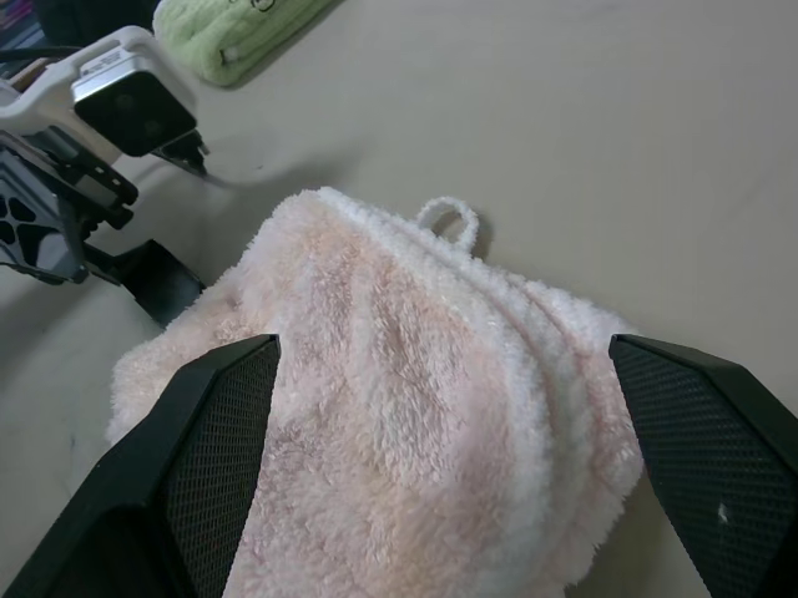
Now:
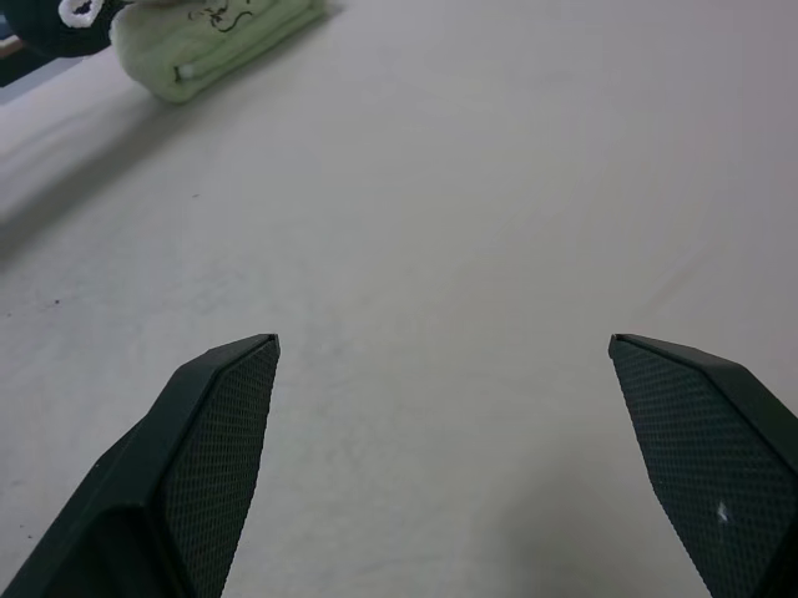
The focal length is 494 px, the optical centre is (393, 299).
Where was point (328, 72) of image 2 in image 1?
[369, 39]
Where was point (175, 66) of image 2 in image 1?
[220, 50]
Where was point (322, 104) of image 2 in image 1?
[367, 68]
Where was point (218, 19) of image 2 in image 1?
[258, 0]
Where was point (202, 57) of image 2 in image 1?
[245, 38]
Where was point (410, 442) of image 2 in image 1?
hidden
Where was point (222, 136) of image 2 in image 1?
[274, 110]
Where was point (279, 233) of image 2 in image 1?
[346, 189]
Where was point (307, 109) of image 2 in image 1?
[353, 75]
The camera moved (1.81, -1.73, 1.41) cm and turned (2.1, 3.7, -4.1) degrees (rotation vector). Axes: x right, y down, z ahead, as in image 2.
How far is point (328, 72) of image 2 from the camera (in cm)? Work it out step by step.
Same point in image 1: (369, 39)
Lens distortion: small
With the camera's turn undone = (369, 39) rotated by (-2.1, -3.7, 4.1) degrees = (355, 59)
Disparity in x = 355 - 328 = 27 px
Pixels from centre = 355 - 393 = -38 px
Depth = (focal length × move right - pixels from centre × move ahead) / disparity = (494 × 1.81 - (-38) × 1.41) / 27 = (894.14 - (-53.58)) / 27 = 947.72 / 27 = 35.1 cm
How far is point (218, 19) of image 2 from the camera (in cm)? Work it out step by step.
Same point in image 1: (258, 0)
Lens distortion: small
With the camera's turn undone = (258, 0) rotated by (-2.1, -3.7, 4.1) degrees = (248, 9)
Disparity in x = 248 - 218 = 30 px
Pixels from centre = 248 - 393 = -145 px
Depth = (focal length × move right - pixels from centre × move ahead) / disparity = (494 × 1.81 - (-145) × 1.41) / 30 = (894.14 - (-204.45)) / 30 = 1098.59 / 30 = 36.6 cm
